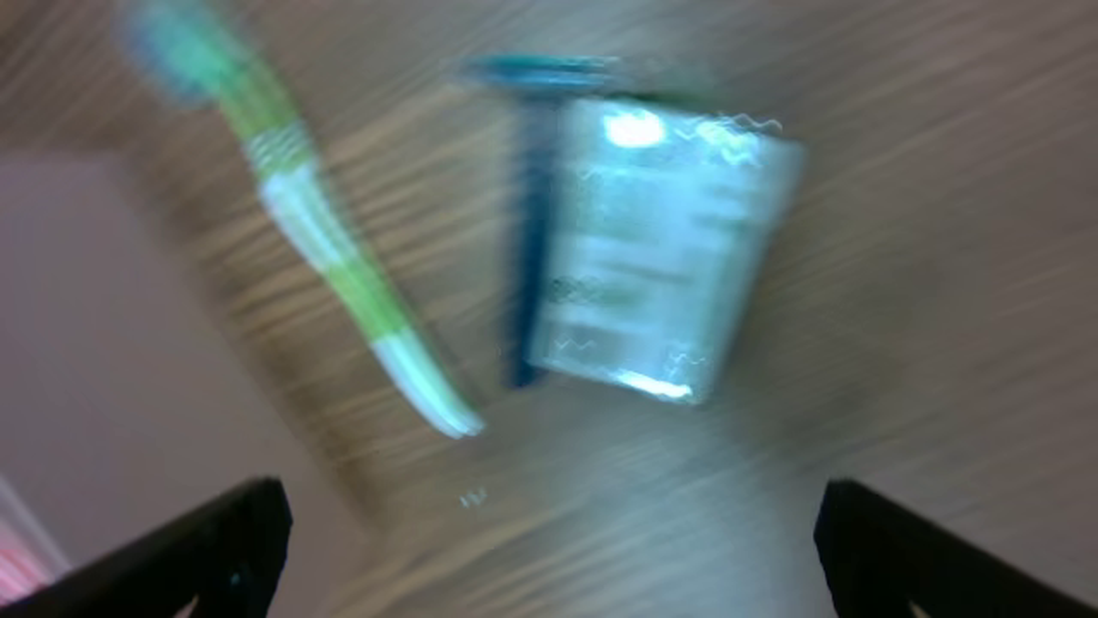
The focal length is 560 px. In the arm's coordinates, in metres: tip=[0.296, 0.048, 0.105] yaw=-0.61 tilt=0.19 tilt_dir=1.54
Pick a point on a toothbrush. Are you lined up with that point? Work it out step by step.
Toothbrush: pixel (203, 66)
Spot straight below the gripper: (574, 344)
Offset right in the image ≈ -0.137 m
Offset up in the image ≈ 0.090 m
Image right, in the arm's axes = (cos(yaw), sin(yaw)) = (cos(-0.61), sin(-0.61)) = (0.820, -0.573)
Image up, in the arm's axes = (-sin(yaw), cos(yaw)) = (0.573, 0.820)
Move = offset right × image right + offset up × image up = -0.137 × (0.820, -0.573) + 0.090 × (0.573, 0.820) = (-0.061, 0.152) m
New position = tip + move = (0.296, 0.048) + (-0.061, 0.152) = (0.235, 0.200) m
Distance to move = √((-0.061)² + 0.152²) = 0.164 m
Lined up (within 0.02 m)? 0.164 ≥ 0.02, so no
